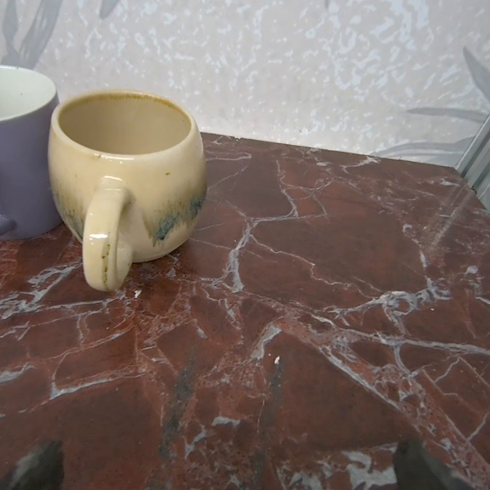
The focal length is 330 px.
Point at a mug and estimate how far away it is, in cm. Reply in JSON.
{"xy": [97, 157], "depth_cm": 17.8}
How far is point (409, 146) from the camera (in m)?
0.437
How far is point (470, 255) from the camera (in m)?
0.302
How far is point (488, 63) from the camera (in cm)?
37.2
